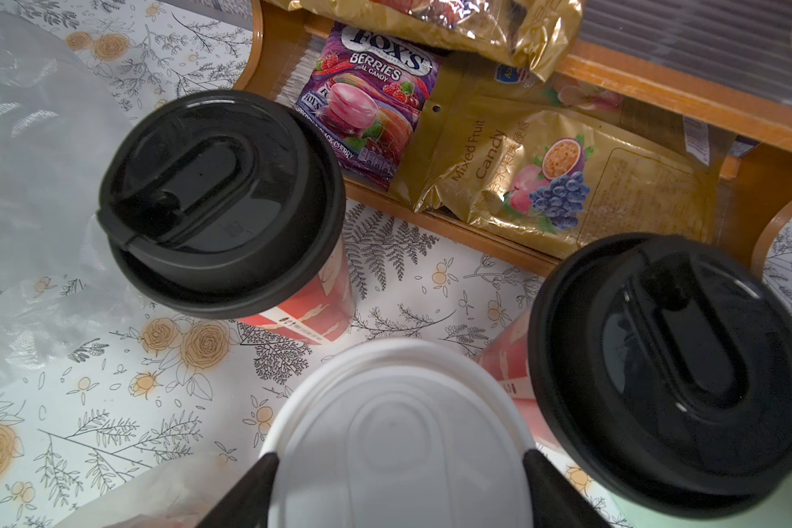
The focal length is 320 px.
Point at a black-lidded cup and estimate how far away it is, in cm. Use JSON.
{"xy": [218, 198], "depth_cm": 10.9}
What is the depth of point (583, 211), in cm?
25.7
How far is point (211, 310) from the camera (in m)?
0.11
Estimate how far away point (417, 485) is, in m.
0.08
